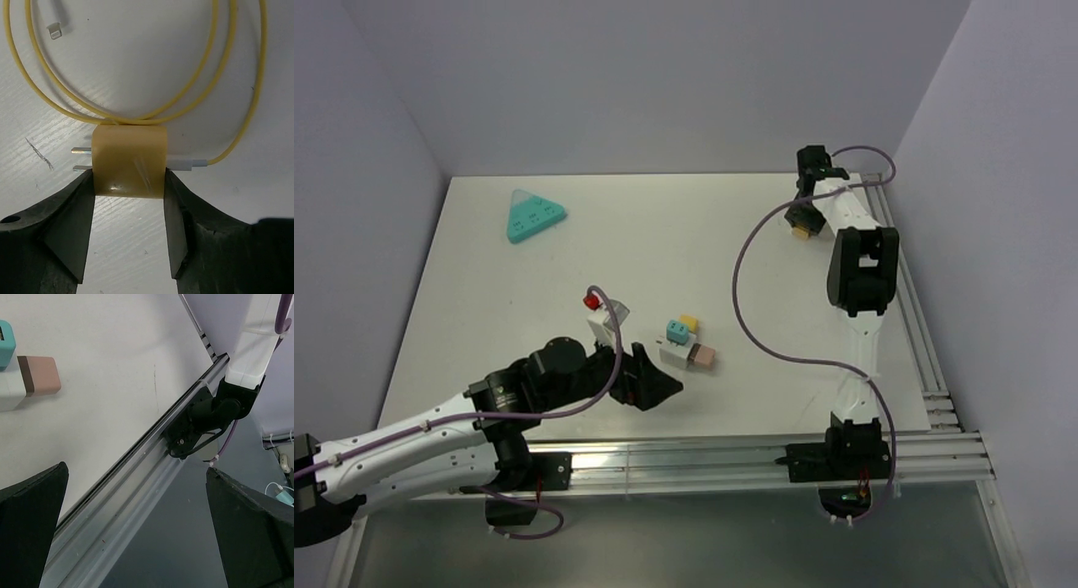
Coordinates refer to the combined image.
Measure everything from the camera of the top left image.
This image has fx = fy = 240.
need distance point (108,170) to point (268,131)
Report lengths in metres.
Approximately 0.100 m
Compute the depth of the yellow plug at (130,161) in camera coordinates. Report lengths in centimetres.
Approximately 13.2 cm
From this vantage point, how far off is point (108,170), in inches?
Approximately 5.3 in
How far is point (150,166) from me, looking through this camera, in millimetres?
Approximately 133 mm
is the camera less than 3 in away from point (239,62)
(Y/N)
N
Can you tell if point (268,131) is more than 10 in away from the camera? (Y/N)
N
